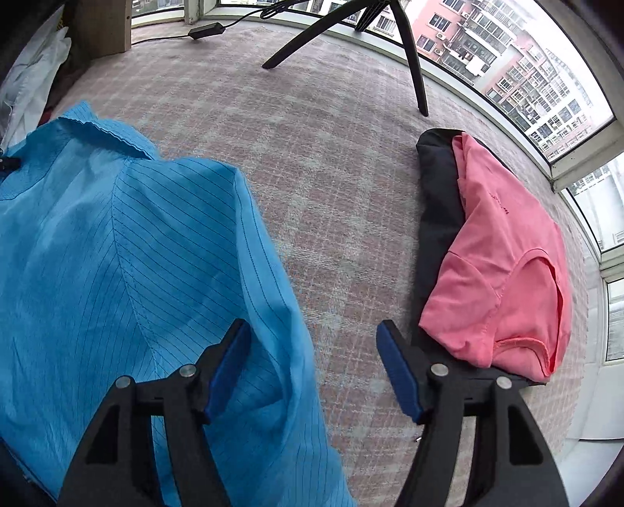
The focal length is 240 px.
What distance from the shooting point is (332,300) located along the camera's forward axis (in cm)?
16.4

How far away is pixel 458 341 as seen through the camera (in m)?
0.137

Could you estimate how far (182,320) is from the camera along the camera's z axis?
5.17 inches

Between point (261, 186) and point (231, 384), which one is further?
point (261, 186)

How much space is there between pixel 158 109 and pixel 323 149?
181mm

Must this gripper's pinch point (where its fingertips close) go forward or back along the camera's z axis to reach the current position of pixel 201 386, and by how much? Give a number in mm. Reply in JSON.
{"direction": "back", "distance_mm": 65}

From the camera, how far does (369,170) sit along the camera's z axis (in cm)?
20.1

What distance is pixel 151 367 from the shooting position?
12.0 centimetres

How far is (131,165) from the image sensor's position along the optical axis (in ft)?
0.415

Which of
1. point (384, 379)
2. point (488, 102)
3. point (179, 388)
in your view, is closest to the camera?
point (179, 388)

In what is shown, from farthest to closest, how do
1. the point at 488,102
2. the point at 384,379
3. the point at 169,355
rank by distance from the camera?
the point at 488,102 > the point at 384,379 > the point at 169,355

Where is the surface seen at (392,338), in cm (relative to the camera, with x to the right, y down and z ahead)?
(3.4, 3.3, 9.4)

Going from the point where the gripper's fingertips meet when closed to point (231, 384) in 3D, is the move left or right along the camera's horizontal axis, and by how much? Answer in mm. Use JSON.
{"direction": "left", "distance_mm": 32}

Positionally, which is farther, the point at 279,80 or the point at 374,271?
the point at 279,80

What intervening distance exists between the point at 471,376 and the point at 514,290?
0.080 m

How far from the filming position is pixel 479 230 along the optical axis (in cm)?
14.7

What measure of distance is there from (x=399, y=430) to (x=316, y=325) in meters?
0.117

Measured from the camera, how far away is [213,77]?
0.199m

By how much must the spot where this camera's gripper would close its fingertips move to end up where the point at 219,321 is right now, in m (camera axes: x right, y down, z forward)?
(-0.056, 0.001, 0.004)

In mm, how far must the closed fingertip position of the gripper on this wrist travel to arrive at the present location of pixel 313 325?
29

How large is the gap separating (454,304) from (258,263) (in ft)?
0.425

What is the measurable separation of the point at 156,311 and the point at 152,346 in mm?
25

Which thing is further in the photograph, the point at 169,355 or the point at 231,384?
the point at 169,355

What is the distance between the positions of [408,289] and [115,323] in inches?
8.42

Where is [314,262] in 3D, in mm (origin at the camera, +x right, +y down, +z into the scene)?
(2, 2, 168)

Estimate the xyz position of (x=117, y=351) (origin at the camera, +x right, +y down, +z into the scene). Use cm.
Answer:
(-12.5, 5.9, 10.8)

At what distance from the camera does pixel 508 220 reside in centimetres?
16.2
